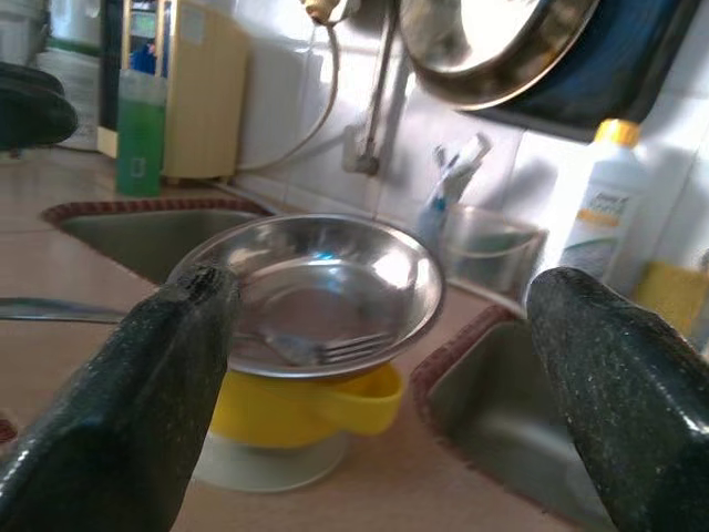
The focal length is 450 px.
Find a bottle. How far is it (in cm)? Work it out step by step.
Position in the image: (618, 180)
Opposite edges: (584, 193), (637, 207)
Size in pixels = sqrt((637 - 584)^2 + (207 - 193)^2) = 55 px
Actual size: about 5.9 cm
Depth = focal length * actual size / size in pixels = 450 * 5.9 / 55 = 48.3 cm
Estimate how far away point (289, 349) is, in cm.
22.7
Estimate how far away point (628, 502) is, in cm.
6.7
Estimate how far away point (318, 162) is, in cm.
78.1
